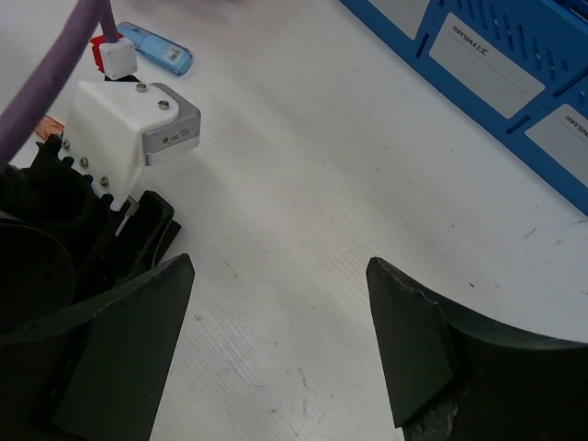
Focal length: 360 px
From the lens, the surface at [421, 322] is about 0.090 m away.
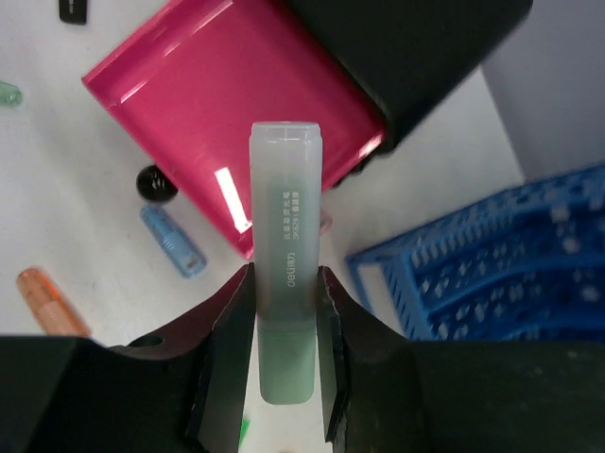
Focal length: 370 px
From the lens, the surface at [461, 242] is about 0.433 m away.
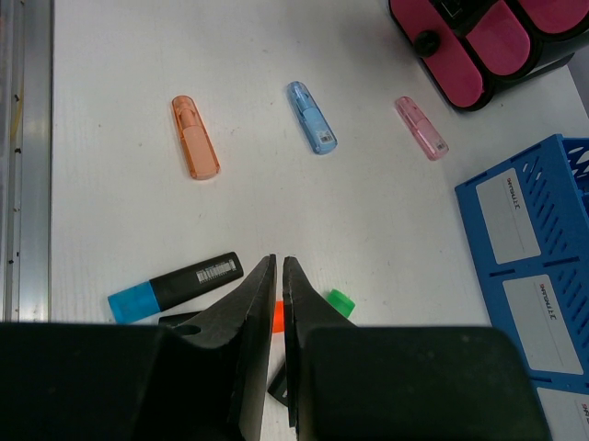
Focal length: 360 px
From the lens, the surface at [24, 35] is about 0.329 m away.
